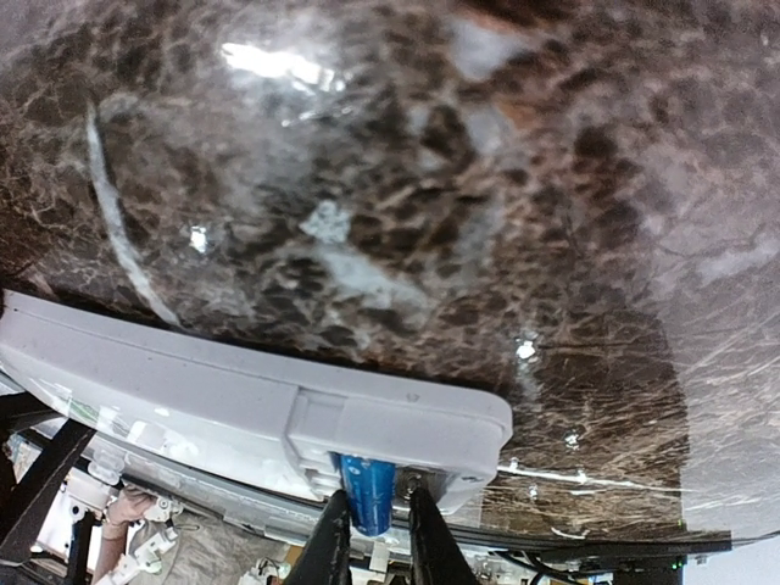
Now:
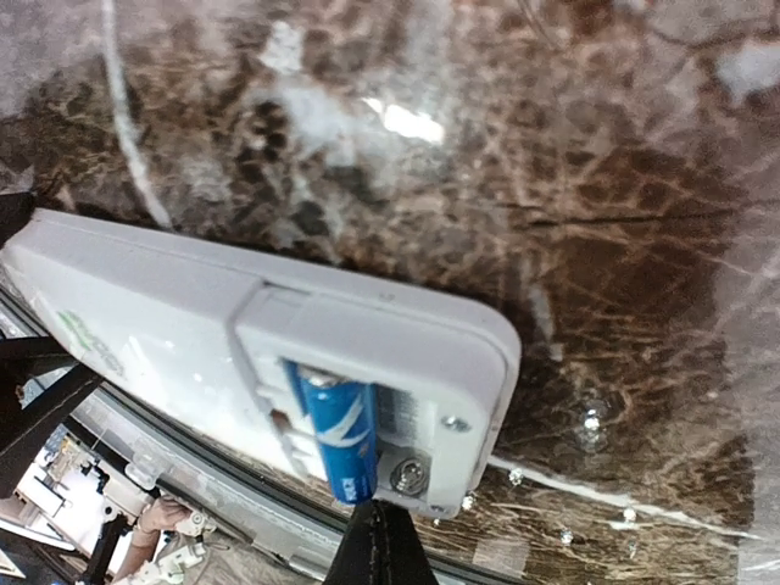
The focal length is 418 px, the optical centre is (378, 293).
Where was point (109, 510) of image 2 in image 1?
[76, 509]
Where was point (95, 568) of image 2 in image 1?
[75, 570]
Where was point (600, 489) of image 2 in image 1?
[563, 474]
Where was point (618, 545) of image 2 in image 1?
[577, 503]
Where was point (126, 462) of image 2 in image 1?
[88, 461]
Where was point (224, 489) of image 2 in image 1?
[204, 485]
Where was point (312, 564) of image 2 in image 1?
[286, 532]
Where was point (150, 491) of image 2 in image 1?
[115, 485]
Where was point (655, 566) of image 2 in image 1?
[609, 513]
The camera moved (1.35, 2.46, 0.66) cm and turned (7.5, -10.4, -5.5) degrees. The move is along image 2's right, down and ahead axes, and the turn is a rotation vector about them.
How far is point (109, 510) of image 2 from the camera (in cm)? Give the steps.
In image 1: (76, 509)
Lens distortion: too large to triangulate
Depth by eye ≈ 73.8 cm
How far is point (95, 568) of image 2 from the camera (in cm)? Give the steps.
In image 1: (75, 570)
Lens distortion: too large to triangulate
Depth by eye ≈ 63.7 cm
